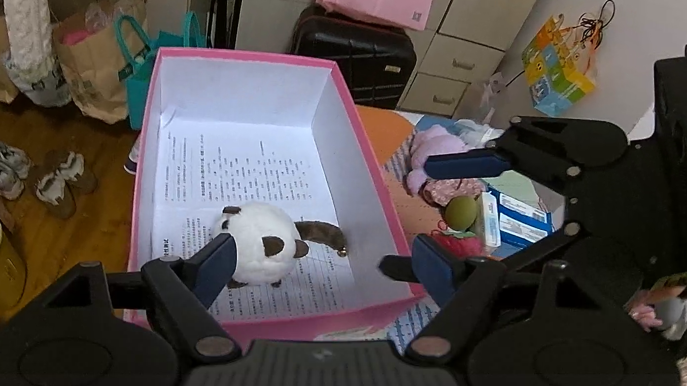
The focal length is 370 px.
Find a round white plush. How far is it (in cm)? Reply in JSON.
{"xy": [257, 220], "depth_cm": 29.3}
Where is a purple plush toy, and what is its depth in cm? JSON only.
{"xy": [429, 142], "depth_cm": 46.3}
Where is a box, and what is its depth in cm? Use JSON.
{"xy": [238, 126], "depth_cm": 45.1}
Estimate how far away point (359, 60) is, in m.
0.998
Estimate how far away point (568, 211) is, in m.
0.145
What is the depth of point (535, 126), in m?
0.201
